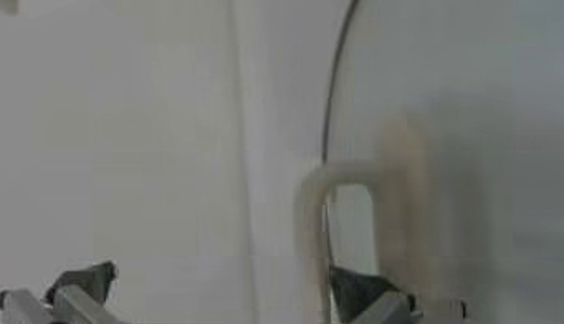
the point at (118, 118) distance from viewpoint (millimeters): 547
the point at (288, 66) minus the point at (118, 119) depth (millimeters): -133
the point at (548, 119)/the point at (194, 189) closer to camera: point at (548, 119)
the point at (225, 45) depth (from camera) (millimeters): 567
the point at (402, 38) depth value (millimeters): 256
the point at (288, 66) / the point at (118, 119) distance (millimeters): 221
